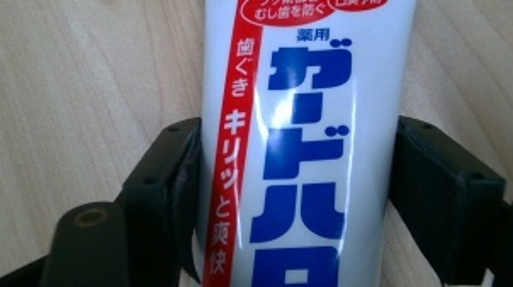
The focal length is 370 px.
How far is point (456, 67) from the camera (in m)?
0.112
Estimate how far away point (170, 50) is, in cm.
11.3
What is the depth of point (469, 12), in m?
0.114
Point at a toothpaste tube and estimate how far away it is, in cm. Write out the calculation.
Pixel: (308, 31)
Edges: (203, 144), (391, 152)
Apparent size = sqrt((391 - 203)**2 + (152 - 144)**2) = 188 px
Real size ~ 4.2 cm
Depth = focal length * real size / apparent size = 370 * 4.2 / 188 = 8.3 cm
